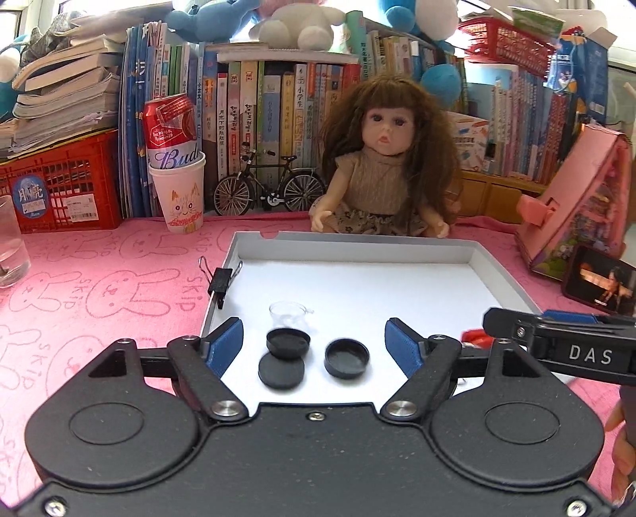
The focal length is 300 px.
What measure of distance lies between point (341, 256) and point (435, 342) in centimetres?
24.1

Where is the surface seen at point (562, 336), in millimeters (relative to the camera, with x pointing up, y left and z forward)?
(-43, -122, 104)

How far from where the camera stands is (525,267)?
370 mm

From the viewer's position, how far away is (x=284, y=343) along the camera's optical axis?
0.21 meters

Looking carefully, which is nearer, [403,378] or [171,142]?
[403,378]

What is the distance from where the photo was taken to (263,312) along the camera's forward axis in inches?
10.08

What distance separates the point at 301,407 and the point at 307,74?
442 mm

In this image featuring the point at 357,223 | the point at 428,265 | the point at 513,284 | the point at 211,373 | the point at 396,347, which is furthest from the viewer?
the point at 357,223

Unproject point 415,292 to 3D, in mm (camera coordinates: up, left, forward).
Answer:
(-44, -106, 301)

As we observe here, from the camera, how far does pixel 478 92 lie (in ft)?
1.42

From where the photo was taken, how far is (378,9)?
1.227 ft

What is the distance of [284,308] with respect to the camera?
26.4 cm

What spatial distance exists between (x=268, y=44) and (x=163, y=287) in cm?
36.0

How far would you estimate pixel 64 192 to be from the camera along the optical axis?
1.095 feet

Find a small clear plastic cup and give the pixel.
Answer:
(287, 312)

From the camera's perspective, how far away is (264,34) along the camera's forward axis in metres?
0.37

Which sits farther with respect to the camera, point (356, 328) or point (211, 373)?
point (356, 328)

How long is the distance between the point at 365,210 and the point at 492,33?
1.490ft
